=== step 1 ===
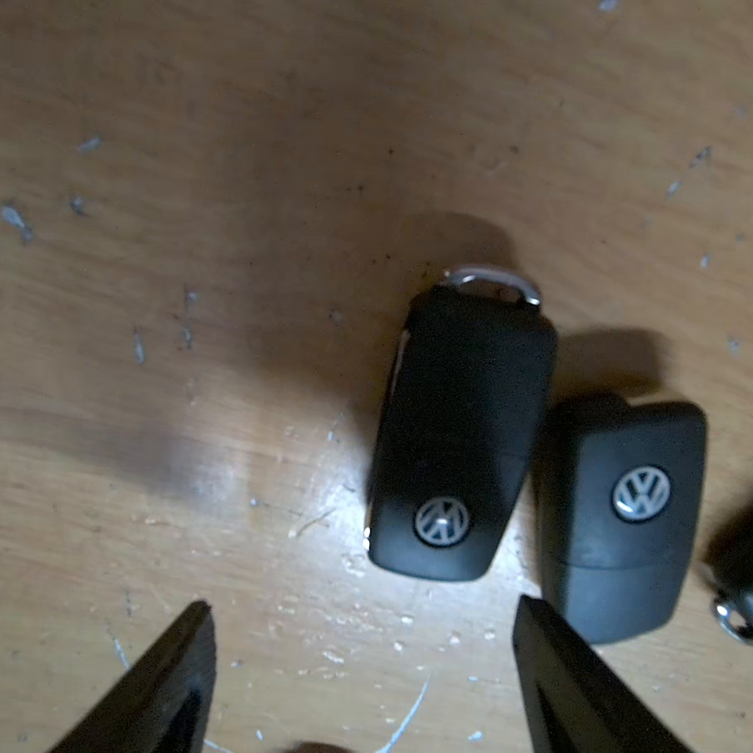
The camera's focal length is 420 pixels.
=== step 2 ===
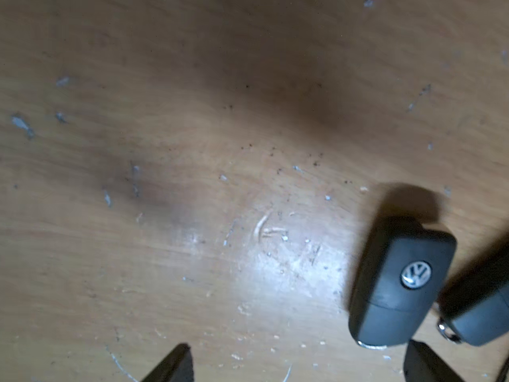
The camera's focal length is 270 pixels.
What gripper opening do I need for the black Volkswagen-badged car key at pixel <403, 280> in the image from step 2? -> ~3.5 centimeters.
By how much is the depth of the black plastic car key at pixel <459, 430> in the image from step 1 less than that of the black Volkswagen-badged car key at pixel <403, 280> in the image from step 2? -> 2.5 centimeters.
